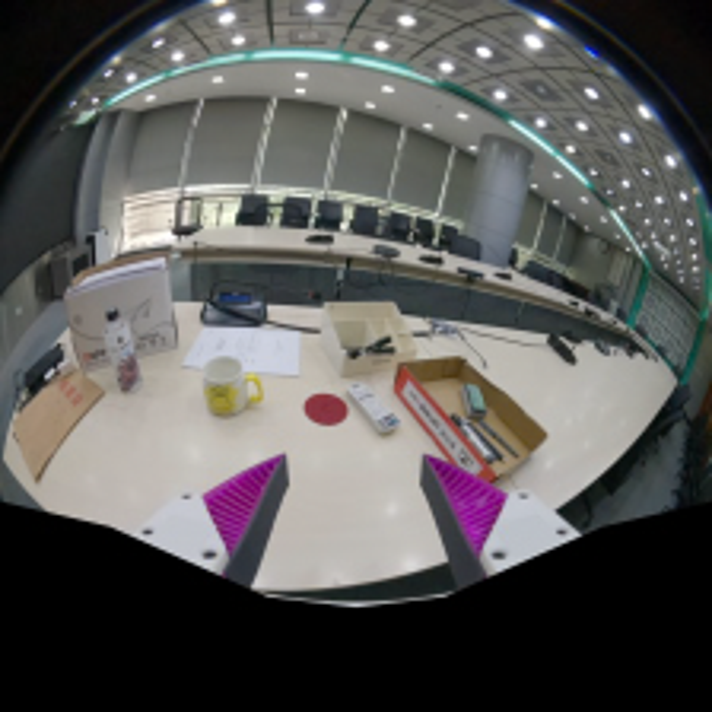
Could you estimate how far the spot at (x=481, y=392) is from the camera? Reply in plain English. -> It's 67.9 centimeters away.
How far is the spot at (x=481, y=392) located from the yellow cup at pixel (x=230, y=389)? Reply in plain English. -> That's roughly 59.9 centimeters.
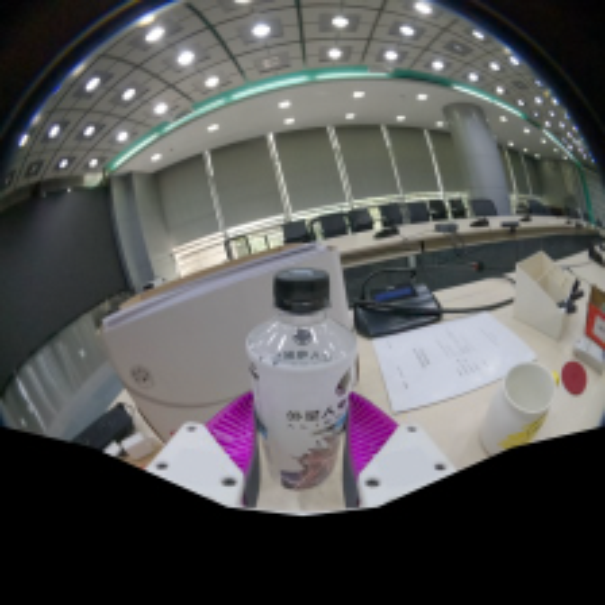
Could you estimate how far the grey laptop lid at pixel (x=185, y=338) is from the camera? Reply in plain English. -> It's 22.9 centimeters away.
How far is the spot at (x=401, y=357) located from the conference microphone at pixel (x=395, y=301)? Reply in plain English. -> That's roughly 16.9 centimeters.
